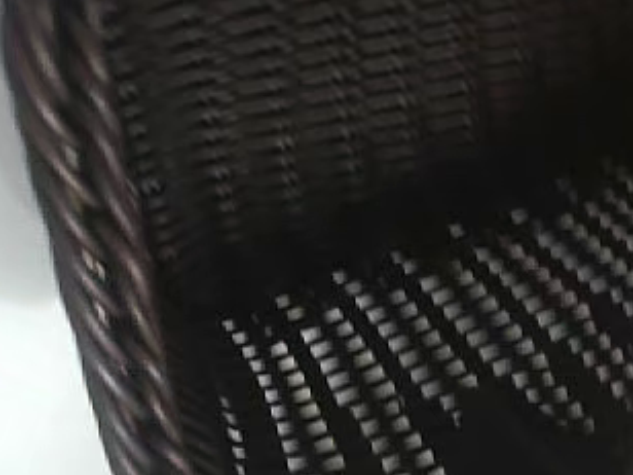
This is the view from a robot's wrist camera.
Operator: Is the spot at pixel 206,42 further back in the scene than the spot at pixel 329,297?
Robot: No
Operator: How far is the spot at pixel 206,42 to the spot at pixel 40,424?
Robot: 120 millimetres
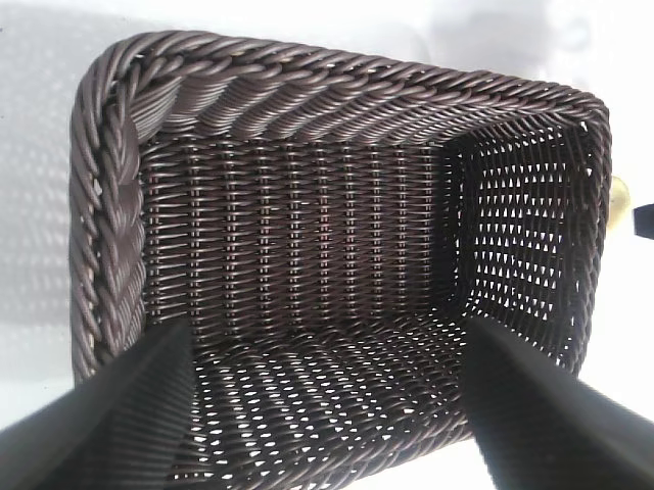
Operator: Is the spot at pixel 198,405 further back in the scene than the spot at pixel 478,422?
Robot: Yes
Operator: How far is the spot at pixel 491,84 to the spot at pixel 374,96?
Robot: 59 millimetres
